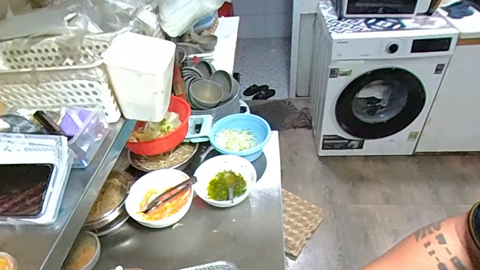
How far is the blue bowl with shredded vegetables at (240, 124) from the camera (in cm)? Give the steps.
Edges: (209, 137), (269, 137)
Actual span: about 19.9 cm
Apparent span = 269 - 209 = 60 px
Focal length: about 310 px
Depth = focal length * actual span / apparent span = 310 * 19.9 / 60 = 102.8 cm
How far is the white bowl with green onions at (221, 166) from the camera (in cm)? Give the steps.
Edges: (193, 175), (256, 175)
Actual span: about 18.2 cm
Apparent span = 256 - 193 = 63 px
Depth = focal length * actual span / apparent span = 310 * 18.2 / 63 = 89.6 cm
